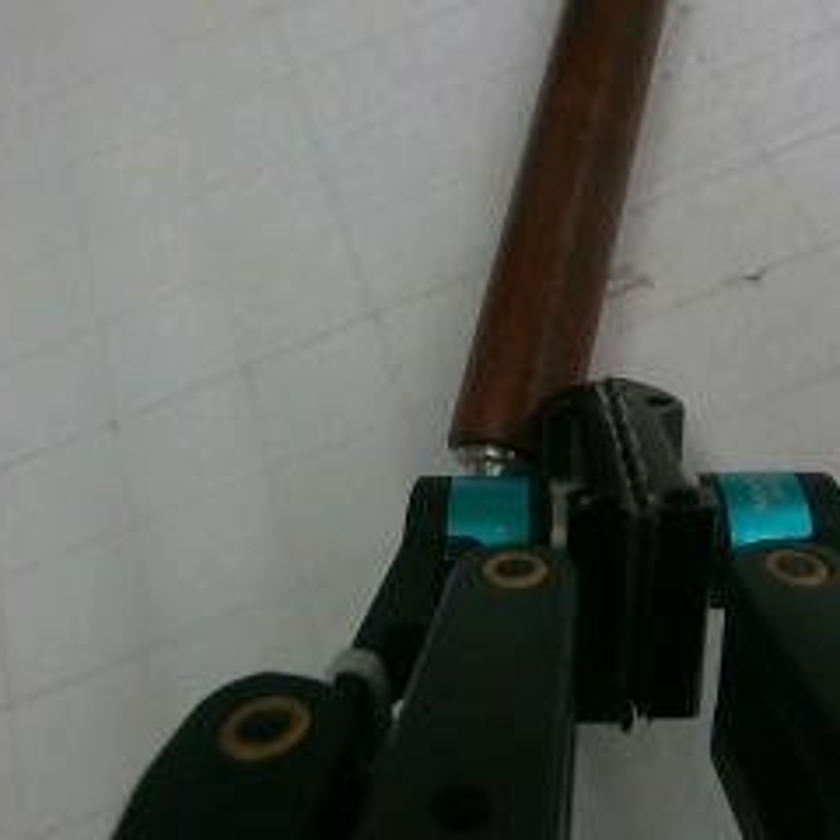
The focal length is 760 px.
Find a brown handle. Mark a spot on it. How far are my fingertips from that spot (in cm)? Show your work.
Where the fingertips would meet: pixel (587, 463), depth ≈ 11.2 cm
Brown handle: pixel (551, 267), depth ≈ 9.4 cm
Forward = object depth - fingertip depth = 9.4 - 11.2 = -1.8 cm
Right of the fingertips ≈ -0.6 cm
Down from the fingertips ≈ -2.5 cm
Total distance = √(forward² + right² + down²) = √((-1.8)² + (-0.6)² + (-2.5)²) = 3.1 cm
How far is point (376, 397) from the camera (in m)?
0.123
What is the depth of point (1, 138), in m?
0.155
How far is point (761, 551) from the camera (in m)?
0.069
